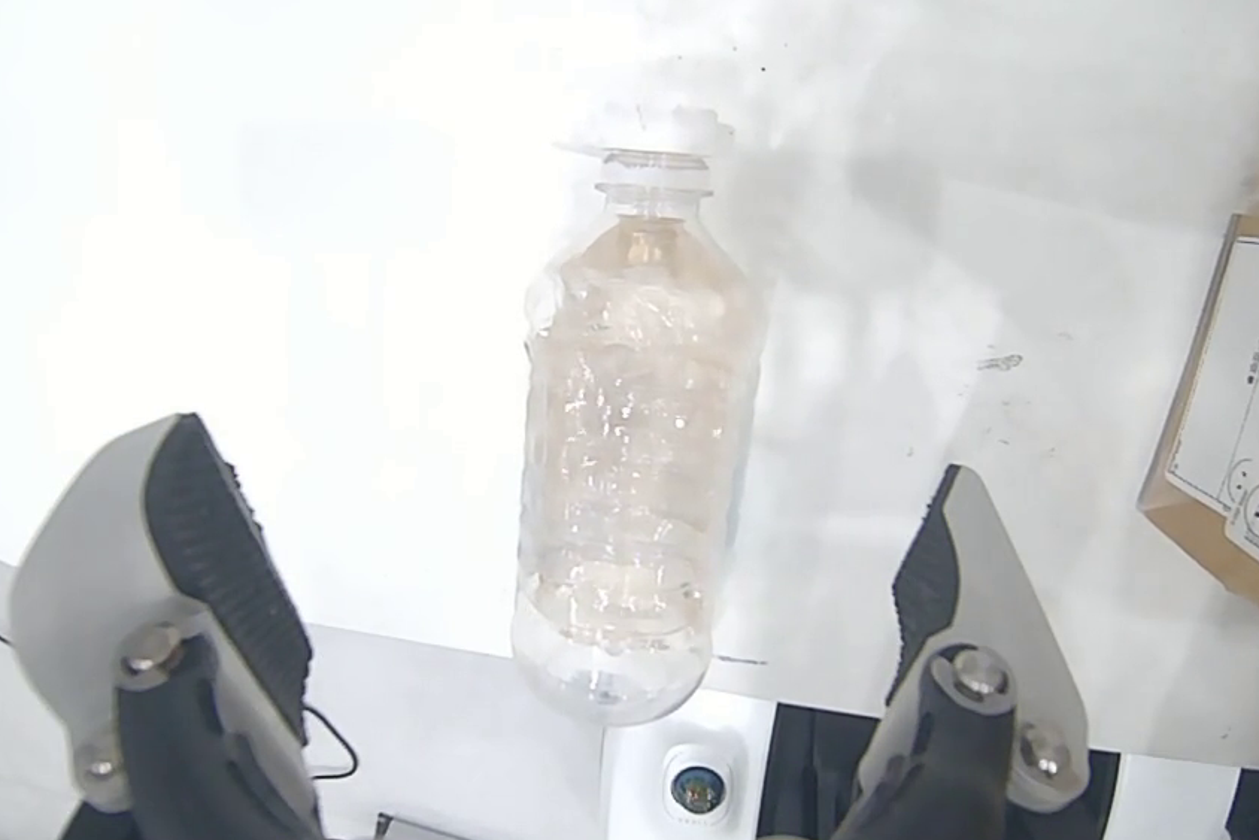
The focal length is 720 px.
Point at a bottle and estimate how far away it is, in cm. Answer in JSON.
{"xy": [646, 328], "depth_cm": 18.1}
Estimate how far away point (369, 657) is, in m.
1.13
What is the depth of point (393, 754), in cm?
118.7
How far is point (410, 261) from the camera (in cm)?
24.2
